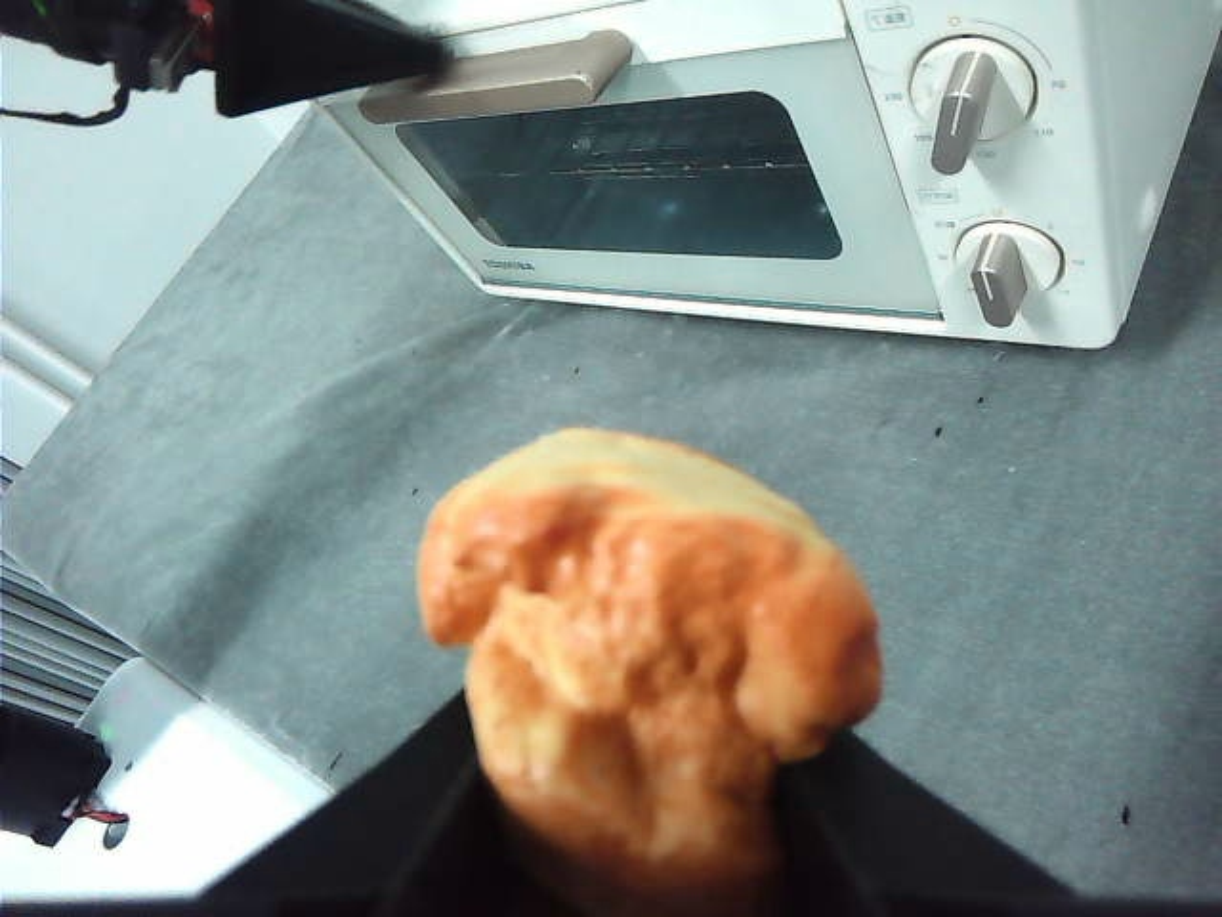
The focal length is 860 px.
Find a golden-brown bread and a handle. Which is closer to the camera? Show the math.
Golden-brown bread: pixel (673, 639), depth ≈ 7.8 cm
Handle: pixel (566, 75), depth ≈ 30.1 cm
Depths: 7.8 < 30.1
Closer: golden-brown bread
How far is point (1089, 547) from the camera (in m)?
0.323
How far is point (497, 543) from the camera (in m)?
0.083
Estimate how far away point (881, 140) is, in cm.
29.4
